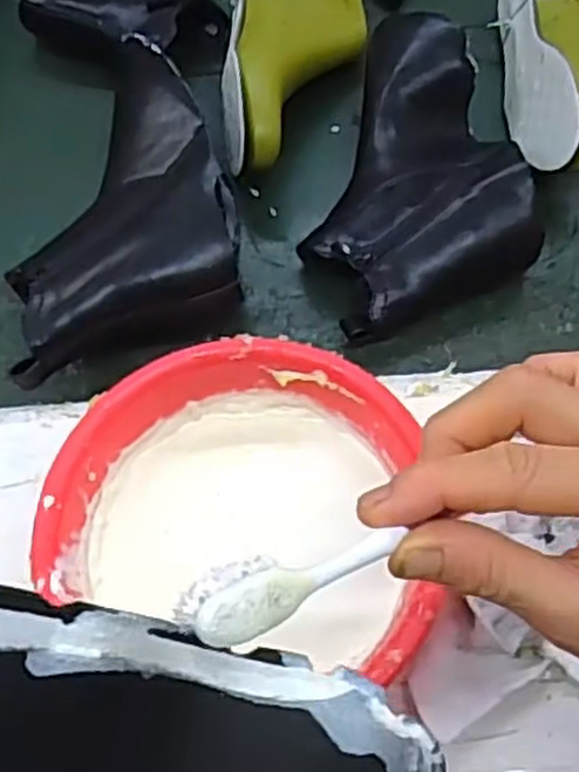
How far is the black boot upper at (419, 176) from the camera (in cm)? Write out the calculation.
Opposite edges: (377, 25), (502, 284)
True size: about 20.6 cm
Size in the image = sqrt((502 - 377)^2 + (284 - 25)^2) = 288 px
Focal length: about 840 px
Distance from the camera = focal length * true size / size in the image = 840 * 20.6 / 288 = 60.1 cm
